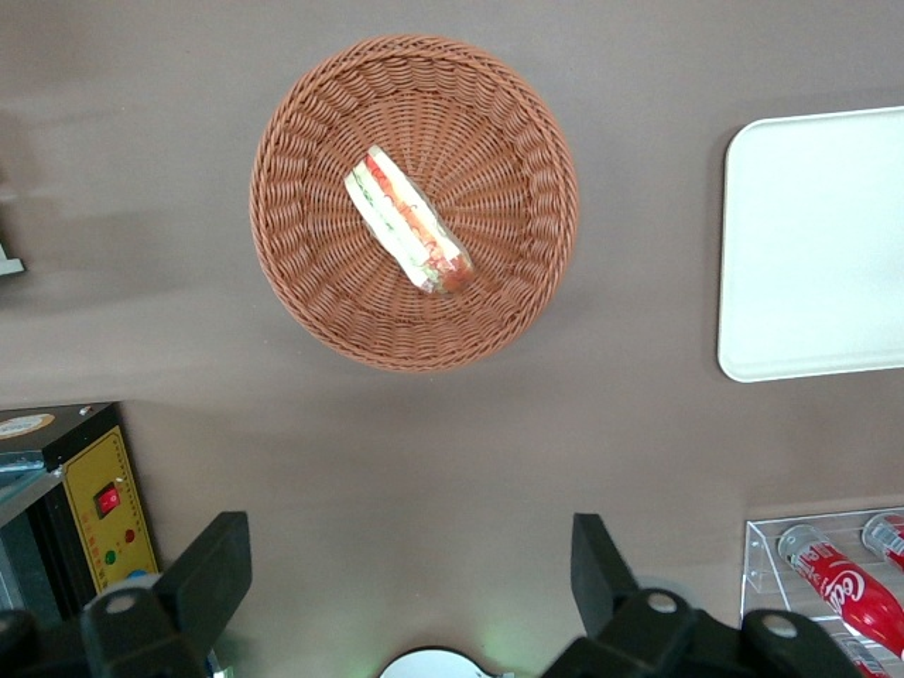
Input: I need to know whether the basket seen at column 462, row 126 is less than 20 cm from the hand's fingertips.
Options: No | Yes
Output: No
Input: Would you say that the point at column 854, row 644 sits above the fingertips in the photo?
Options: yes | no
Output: no
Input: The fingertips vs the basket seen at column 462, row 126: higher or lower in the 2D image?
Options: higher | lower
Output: lower
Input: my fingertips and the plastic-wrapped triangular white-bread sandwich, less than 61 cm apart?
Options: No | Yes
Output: Yes
